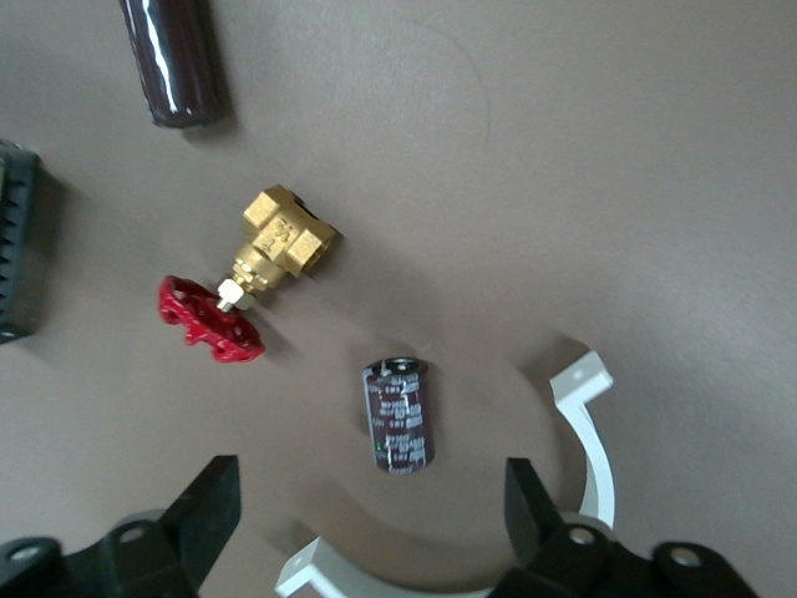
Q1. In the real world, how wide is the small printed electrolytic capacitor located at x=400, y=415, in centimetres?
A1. 2.7 centimetres.

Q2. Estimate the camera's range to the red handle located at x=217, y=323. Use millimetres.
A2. 206 millimetres.

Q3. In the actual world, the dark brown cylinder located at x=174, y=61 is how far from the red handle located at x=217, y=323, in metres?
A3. 0.108 metres.

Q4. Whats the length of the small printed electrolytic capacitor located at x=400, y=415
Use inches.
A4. 2.1 inches.

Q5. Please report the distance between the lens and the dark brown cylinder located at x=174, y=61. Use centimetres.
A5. 19.4 centimetres.

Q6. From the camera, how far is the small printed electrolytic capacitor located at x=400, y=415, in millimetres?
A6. 214 millimetres.

